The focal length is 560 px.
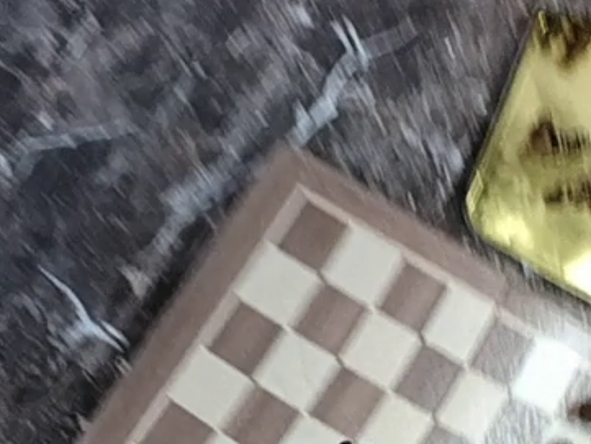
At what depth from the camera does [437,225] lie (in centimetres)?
31.7

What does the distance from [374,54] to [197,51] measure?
0.376 ft

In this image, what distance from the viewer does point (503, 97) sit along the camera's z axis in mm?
336

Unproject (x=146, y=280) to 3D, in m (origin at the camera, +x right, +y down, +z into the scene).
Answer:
(-0.085, 0.034, 0.314)

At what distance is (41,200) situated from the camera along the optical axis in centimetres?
32.6

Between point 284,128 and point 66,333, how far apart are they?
17.8 cm

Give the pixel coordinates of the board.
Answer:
(352,323)

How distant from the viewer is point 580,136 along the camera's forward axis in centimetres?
32.6

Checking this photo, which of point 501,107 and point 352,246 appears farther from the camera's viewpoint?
point 501,107

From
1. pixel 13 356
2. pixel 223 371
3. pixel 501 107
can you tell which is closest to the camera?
pixel 223 371

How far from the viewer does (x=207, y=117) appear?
33.8 centimetres

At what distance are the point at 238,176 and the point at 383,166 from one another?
0.09 metres

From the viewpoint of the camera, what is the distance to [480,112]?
0.33 metres

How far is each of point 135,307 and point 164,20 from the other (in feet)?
0.63

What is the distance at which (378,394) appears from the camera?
0.879ft

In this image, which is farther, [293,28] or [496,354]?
[293,28]

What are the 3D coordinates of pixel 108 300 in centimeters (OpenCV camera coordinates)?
(-10.7, 4.7, 31.1)

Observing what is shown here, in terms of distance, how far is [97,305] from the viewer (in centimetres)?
31.0
